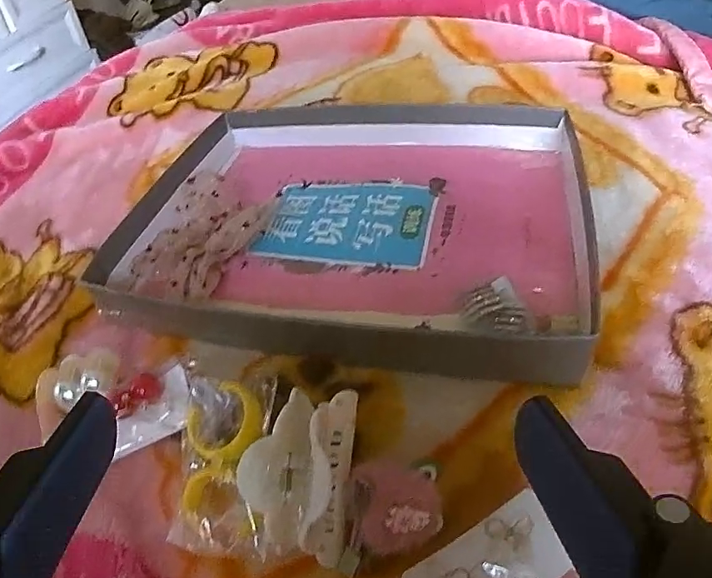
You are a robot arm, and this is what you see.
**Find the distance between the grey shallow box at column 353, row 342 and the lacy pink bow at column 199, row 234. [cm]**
Best guess: 14.3 cm.

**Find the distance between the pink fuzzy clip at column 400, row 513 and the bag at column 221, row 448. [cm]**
Best guess: 8.1 cm.

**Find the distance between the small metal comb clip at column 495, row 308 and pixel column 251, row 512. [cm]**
Best guess: 15.4 cm.

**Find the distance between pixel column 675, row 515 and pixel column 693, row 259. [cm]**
Best guess: 27.1 cm.

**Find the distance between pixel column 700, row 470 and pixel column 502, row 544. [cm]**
Best guess: 10.4 cm.

